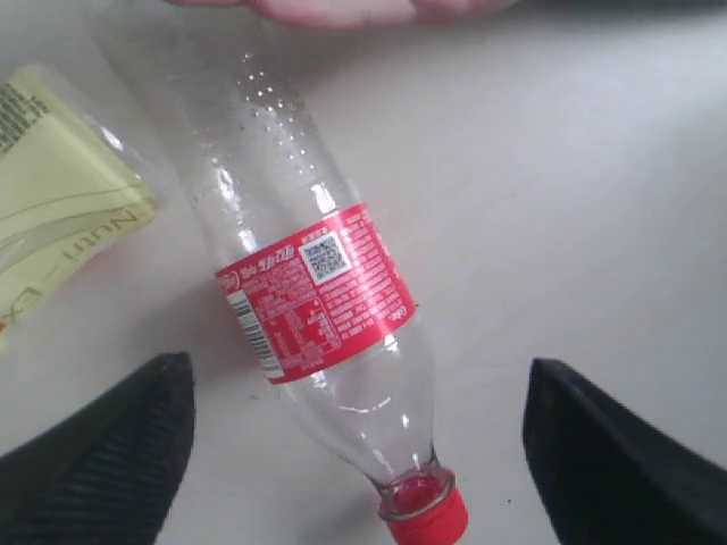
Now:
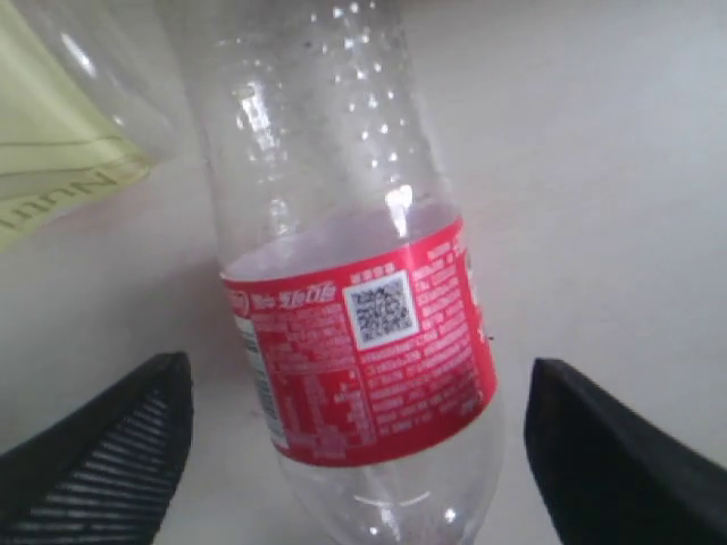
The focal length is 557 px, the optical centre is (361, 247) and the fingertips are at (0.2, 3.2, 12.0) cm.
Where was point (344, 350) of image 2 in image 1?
[307, 287]
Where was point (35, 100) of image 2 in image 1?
[89, 165]
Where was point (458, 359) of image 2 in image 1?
[382, 285]
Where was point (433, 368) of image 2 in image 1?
[367, 290]
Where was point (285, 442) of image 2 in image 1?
[281, 371]
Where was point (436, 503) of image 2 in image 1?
[396, 408]
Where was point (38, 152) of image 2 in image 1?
[91, 199]
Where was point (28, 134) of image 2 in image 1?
[83, 187]
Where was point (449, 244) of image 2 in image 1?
[359, 215]
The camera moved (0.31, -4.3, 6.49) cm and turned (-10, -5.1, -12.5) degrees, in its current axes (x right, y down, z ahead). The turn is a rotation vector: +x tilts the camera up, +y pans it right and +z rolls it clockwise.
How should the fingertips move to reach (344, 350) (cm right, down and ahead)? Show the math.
Same point in image 1: (307, 287)
Lens distortion: small
With the camera's turn undone = (307, 287) rotated by (10, 5.1, 12.5) degrees = (360, 183)
Parallax in y = 183 − 350 = -167 px
Pixels from centre = 183 − 247 = -64 px
Depth = (focal length × move down − pixels from centre × move ahead) / parallax = (557 × (-4.3) − (-64) × 6.49) / (-167) = (-2395.1 − (-415.36)) / (-167) = -1979.74 / (-167) = 11.9 cm
Right of the camera = (x − centre x) × depth / focal length = (344 − 361) × 11.9 / 557 = -0.4 cm
Down from the camera = (y − centre y) × depth / focal length = (350 − 247) × 11.9 / 557 = 2.2 cm
From the fingertips = (right, down, depth) − fingertips = (-0.4, 2.2, 11.9) − (0.2, 3.2, 12.0) = (-0.6, -1.0, -0.1) cm
If I closed now, would that point be between the fingertips? yes
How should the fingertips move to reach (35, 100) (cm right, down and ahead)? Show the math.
Same point in image 1: (89, 165)
Lens distortion: small
With the camera's turn undone = (89, 165) rotated by (10, 5.1, 12.5) degrees = (171, 14)
Parallax in x = 171 − 35 = 136 px
Pixels from centre = 171 − 361 = -190 px
Depth = (focal length × move right − pixels from centre × move ahead) / parallax = (557 × 0.31 − (-190) × 6.49) / 136 = (172.67 − (-1233.1)) / 136 = 1405.77 / 136 = 10.3 cm
Right of the camera = (x − centre x) × depth / focal length = (35 − 361) × 10.3 / 557 = -6.0 cm
Down from the camera = (y − centre y) × depth / focal length = (100 − 247) × 10.3 / 557 = -2.7 cm
From the fingertips = (right, down, depth) − fingertips = (-6.0, -2.7, 10.3) − (0.2, 3.2, 12.0) = (-6.2, -5.9, -1.7) cm
If I closed now, would that point be between the fingertips? no
